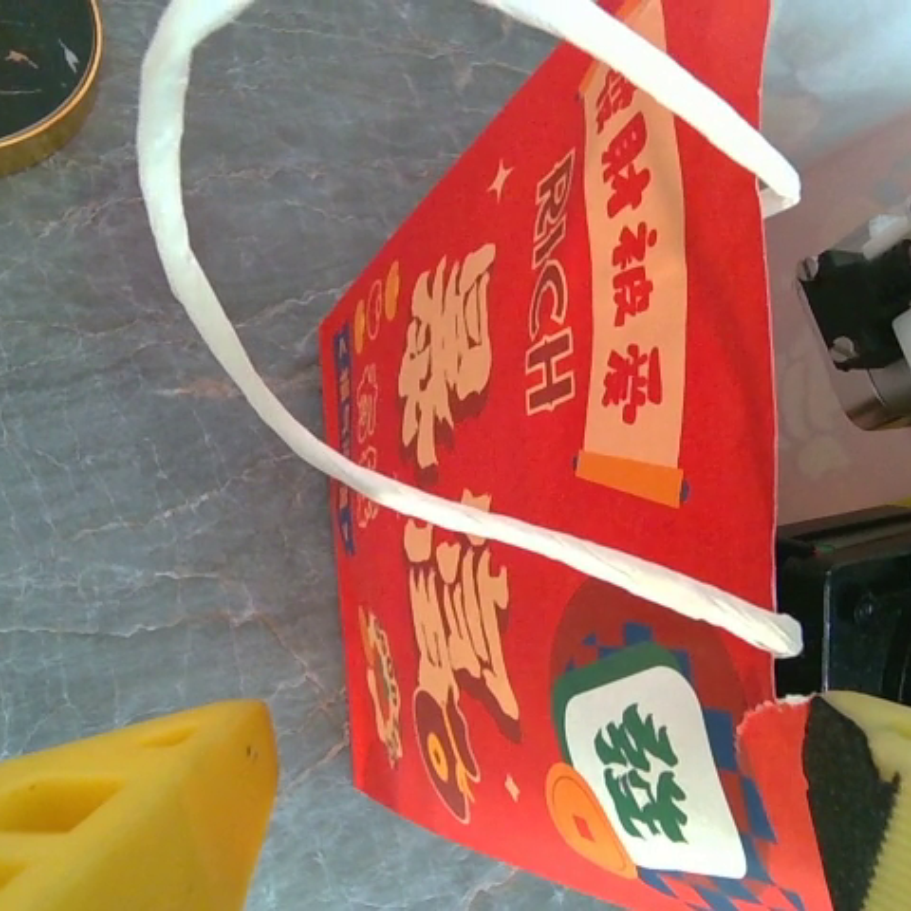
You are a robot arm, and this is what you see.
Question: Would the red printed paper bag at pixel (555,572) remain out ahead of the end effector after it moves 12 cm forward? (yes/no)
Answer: No.

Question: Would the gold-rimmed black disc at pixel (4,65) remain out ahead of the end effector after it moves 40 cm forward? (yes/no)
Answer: No.

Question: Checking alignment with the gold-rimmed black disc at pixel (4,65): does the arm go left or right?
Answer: Left.

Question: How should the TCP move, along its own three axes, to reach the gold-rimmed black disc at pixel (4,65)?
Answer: Left: 22.0 cm / up: 8.4 cm / forward: 27.1 cm.

